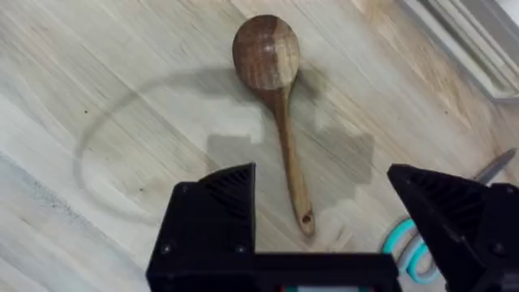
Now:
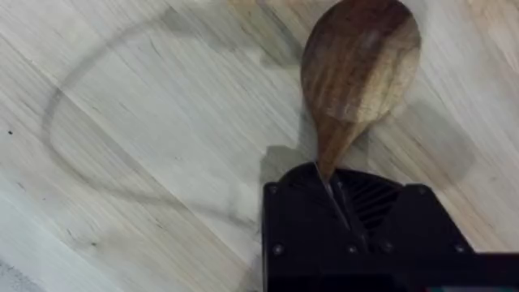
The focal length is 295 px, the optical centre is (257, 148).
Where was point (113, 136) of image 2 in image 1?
[156, 109]
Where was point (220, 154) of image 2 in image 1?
[227, 116]
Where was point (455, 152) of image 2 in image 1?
[373, 103]
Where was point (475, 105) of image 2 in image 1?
[379, 72]
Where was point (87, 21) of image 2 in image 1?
[141, 37]
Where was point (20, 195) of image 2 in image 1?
[89, 156]
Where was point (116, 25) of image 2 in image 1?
[158, 38]
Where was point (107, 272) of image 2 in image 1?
[150, 212]
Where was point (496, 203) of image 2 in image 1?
[405, 134]
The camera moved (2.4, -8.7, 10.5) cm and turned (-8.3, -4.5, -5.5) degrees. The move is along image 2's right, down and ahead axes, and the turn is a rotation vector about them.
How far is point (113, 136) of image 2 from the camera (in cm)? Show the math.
Same point in image 1: (156, 109)
Lens distortion: small
Corrected for the turn = (156, 109) rotated by (8.3, 4.5, 5.5) degrees = (185, 57)
Parallax in y = 57 - 136 = -79 px
Pixels from centre = 57 - 148 = -91 px
Depth = (focal length * move down - pixels from centre * move ahead) / parallax = (295 * (-8.7) - (-91) * 10.5) / (-79) = (-2566.5 - (-955.5)) / (-79) = -1611 / (-79) = 20.4 cm
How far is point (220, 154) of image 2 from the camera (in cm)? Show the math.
Same point in image 1: (227, 116)
Lens distortion: small
Corrected for the turn = (227, 116) rotated by (8.3, 4.5, 5.5) degrees = (255, 70)
Parallax in y = 70 - 154 = -84 px
Pixels from centre = 70 - 148 = -78 px
Depth = (focal length * move down - pixels from centre * move ahead) / parallax = (295 * (-8.7) - (-78) * 10.5) / (-84) = (-2566.5 - (-819)) / (-84) = -1747.5 / (-84) = 20.8 cm
